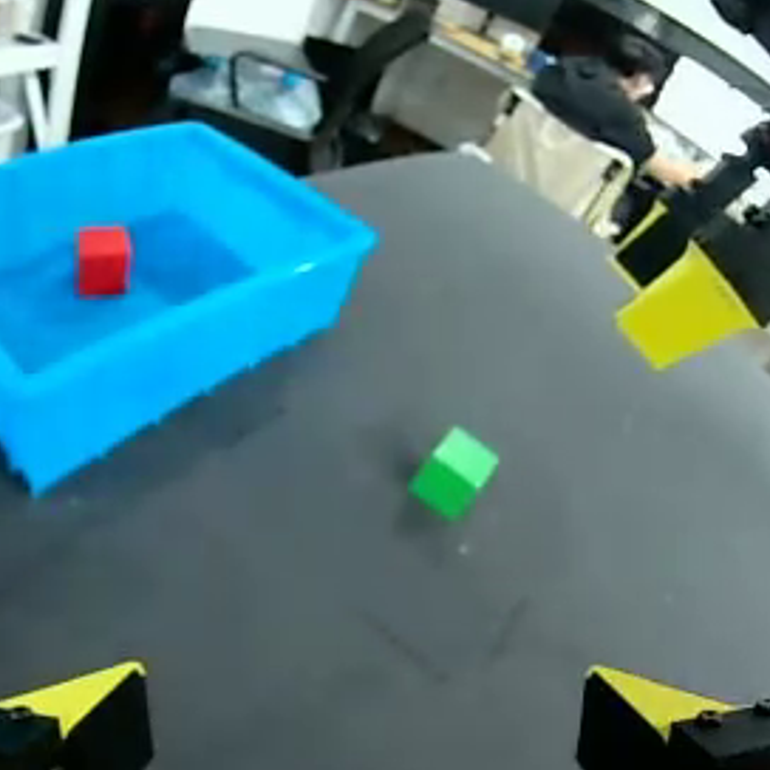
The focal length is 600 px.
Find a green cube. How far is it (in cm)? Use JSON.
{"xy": [448, 482], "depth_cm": 29.9}
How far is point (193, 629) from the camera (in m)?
0.223
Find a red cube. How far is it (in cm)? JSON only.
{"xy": [103, 244], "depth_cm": 29.9}
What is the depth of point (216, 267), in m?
0.371
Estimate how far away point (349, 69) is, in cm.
114.5
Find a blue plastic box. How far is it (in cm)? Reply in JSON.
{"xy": [247, 259], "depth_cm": 38.2}
